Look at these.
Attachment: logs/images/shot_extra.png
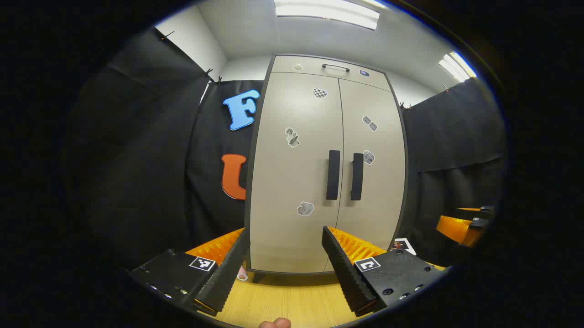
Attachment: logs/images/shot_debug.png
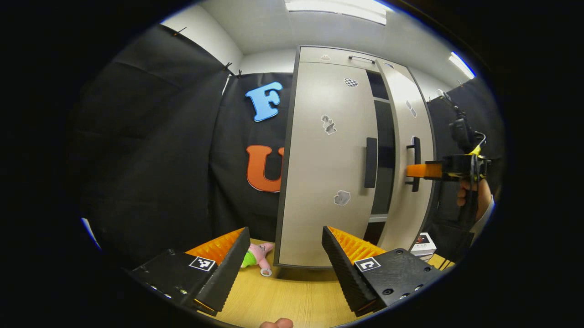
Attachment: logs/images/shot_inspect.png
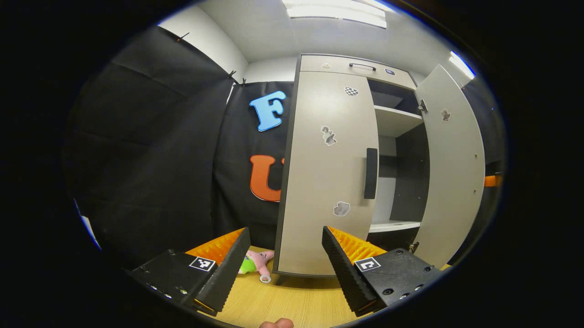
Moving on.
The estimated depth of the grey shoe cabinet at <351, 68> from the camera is 38.0cm.
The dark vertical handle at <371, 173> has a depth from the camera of 30.4cm.
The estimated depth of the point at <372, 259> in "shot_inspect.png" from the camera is 6.2cm.
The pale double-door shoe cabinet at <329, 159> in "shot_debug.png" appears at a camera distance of 35.7cm.
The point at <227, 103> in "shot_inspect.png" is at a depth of 84.2cm.
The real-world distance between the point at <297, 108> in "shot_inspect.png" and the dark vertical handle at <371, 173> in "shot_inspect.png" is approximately 27.5cm.
